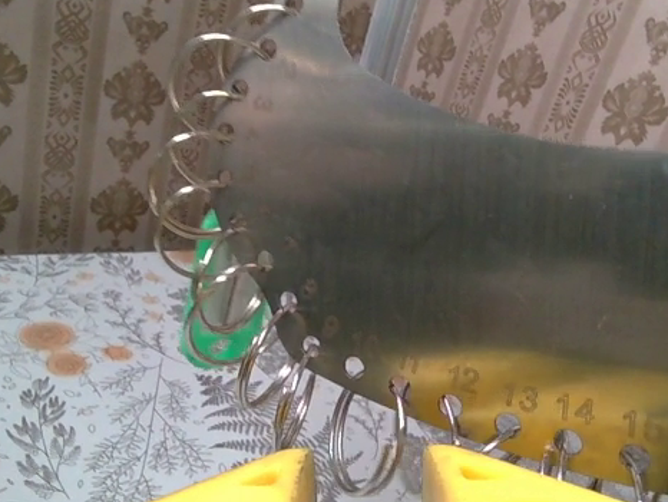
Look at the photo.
* **Distance (the thin metal plate located at (x=503, y=233), the surface at (x=111, y=284)) (mm):** 524
* **3D distance between the surface at (x=443, y=419) and the surface at (x=544, y=147) (mm):** 49
* **point-to-point distance the surface at (x=407, y=495)–the surface at (x=538, y=436) (mm):** 335
* **the surface at (x=371, y=210) depth from viewpoint (mm):** 99
* **spatial distance the surface at (x=371, y=210) to the surface at (x=482, y=102) (mm):** 640
